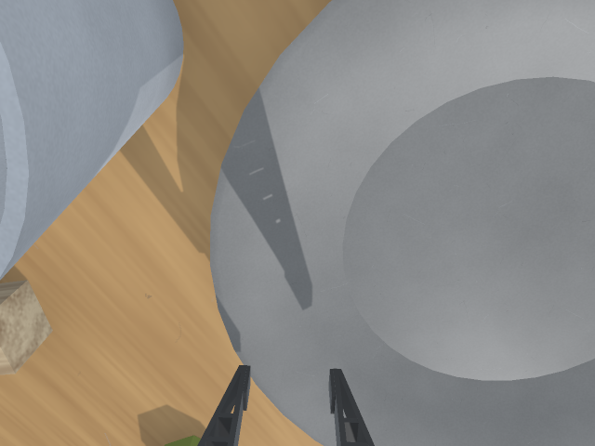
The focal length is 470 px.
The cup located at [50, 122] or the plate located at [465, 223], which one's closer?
the cup

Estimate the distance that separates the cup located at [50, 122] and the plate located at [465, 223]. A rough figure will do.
approximately 6 inches

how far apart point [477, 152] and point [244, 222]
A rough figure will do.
approximately 3 inches

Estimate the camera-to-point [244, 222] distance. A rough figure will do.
approximately 6 inches

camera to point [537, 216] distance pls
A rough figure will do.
approximately 7 inches

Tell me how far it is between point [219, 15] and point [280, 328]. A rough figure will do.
approximately 5 inches

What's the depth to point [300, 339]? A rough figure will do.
approximately 7 inches

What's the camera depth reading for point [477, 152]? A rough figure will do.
approximately 6 inches

